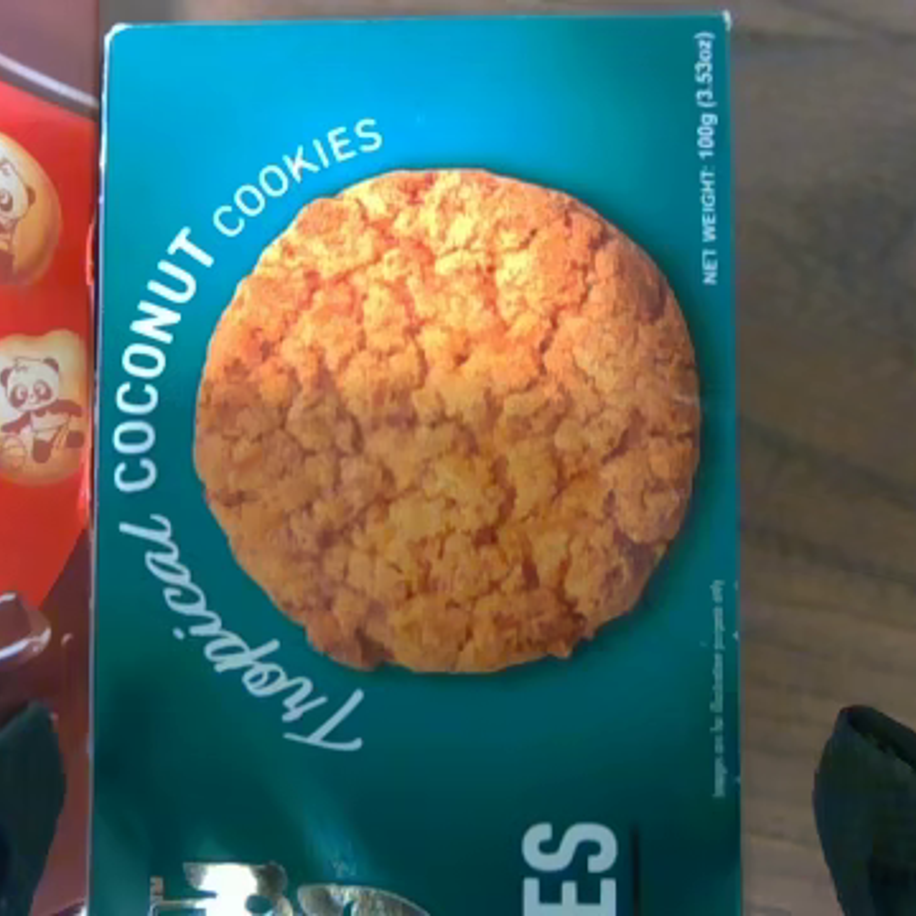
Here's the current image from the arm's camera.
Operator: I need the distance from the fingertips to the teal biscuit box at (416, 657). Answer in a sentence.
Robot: The Euclidean distance from the gripper fingertips to the teal biscuit box is 1.1 centimetres.
